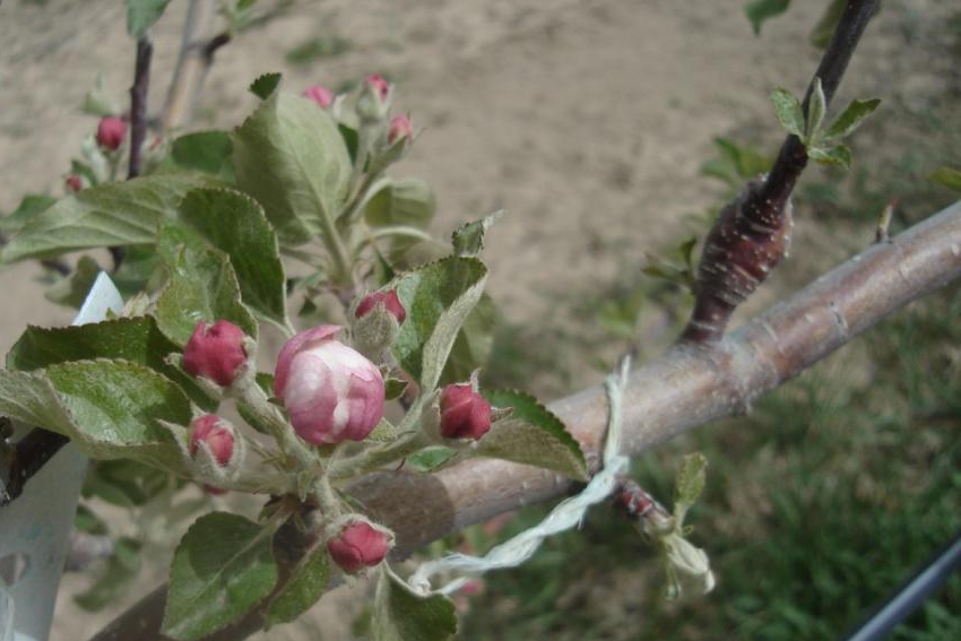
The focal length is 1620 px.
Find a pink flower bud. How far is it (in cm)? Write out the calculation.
Position in the image: (328, 388)
Endpoints: (292, 338), (365, 438)
Apparent size = √((365 - 292)² + (438 - 338)²) = 124 px
Actual size ≈ 2.1 cm
Depth = focal length × actual size / apparent size = 1620 × 2.1 / 124 = 27.4 cm
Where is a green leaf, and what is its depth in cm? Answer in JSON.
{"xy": [86, 407], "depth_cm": 28.7}
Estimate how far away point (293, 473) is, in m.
0.310
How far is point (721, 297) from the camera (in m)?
0.378
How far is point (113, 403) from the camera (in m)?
0.290
